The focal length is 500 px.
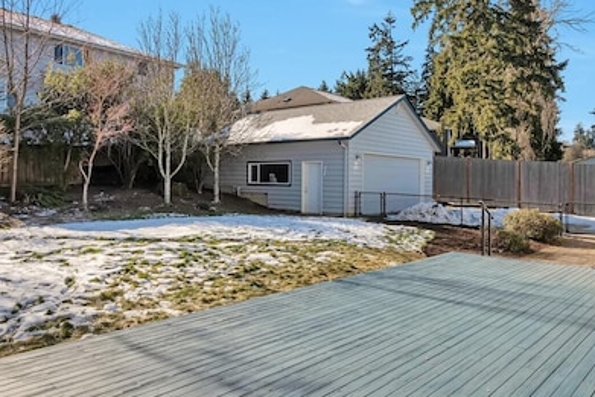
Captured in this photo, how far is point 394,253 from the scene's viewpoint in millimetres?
9085

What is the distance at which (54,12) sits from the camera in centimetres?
1404

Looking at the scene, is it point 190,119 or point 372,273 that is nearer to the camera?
point 372,273

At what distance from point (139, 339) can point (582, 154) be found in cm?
4146

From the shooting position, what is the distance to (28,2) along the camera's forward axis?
13500 mm

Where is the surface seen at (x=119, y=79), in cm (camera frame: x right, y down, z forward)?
(-513, -345, 1435)

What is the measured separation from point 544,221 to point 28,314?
10092 mm

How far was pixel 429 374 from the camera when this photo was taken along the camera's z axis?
132 inches

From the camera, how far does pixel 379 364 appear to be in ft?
11.6

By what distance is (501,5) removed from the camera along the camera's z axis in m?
23.8

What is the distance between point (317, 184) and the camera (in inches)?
644

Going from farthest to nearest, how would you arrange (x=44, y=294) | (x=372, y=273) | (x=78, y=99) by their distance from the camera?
(x=78, y=99) > (x=372, y=273) > (x=44, y=294)

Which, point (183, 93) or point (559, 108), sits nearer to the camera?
point (183, 93)

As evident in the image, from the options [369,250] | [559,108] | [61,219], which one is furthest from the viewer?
[559,108]

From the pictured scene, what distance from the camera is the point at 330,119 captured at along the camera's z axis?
1715 cm

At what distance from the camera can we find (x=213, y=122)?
15.9m

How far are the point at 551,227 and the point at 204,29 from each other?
462 inches

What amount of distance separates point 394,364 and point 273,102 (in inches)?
1091

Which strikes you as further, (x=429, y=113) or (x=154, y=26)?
(x=429, y=113)

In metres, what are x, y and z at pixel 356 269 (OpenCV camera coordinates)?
(0.89, 1.05, 7.43)

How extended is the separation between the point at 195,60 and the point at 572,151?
3339cm

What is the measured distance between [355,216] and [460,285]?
9402 mm

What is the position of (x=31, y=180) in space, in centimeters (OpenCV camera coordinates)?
(-755, -54, 1429)
